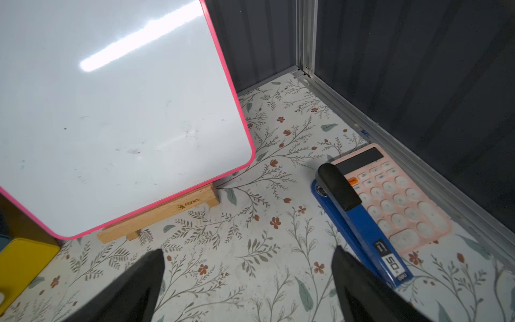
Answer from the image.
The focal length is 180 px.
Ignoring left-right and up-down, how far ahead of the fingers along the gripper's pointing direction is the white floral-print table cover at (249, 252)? 12.1 cm.
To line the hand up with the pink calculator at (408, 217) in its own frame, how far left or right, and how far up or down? 20.8 cm right, 8.4 cm down.
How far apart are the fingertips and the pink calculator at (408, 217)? 25.3 cm.
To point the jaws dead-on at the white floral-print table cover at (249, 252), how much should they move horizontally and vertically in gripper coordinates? 0.2 cm left, 15.2 cm down.
